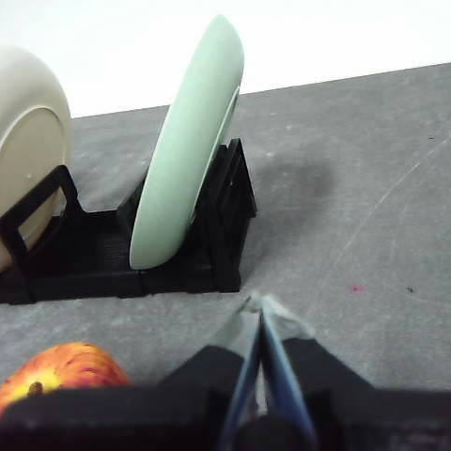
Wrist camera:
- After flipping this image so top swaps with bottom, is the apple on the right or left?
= left
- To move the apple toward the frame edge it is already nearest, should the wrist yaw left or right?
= right
